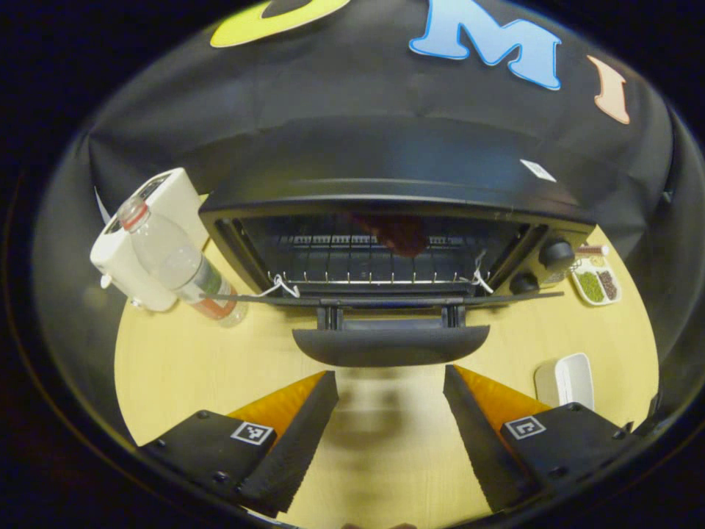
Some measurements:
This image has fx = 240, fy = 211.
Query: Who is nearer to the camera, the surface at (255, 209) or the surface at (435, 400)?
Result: The surface at (255, 209)
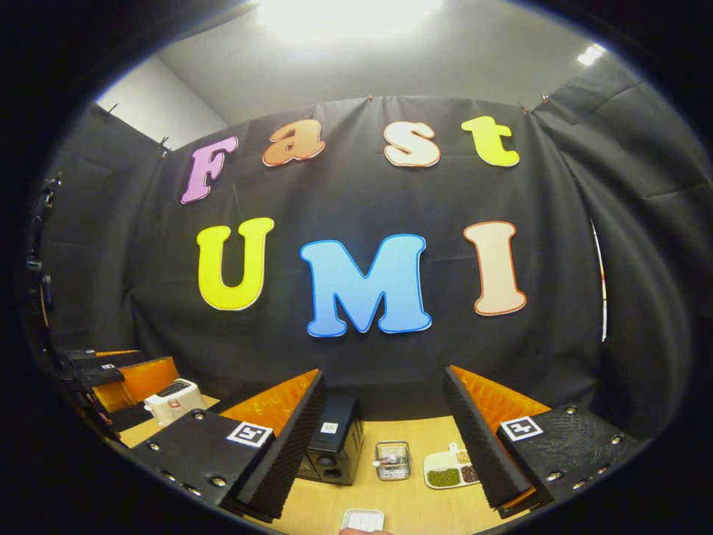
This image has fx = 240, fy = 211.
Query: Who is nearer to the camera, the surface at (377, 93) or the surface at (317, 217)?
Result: The surface at (317, 217)
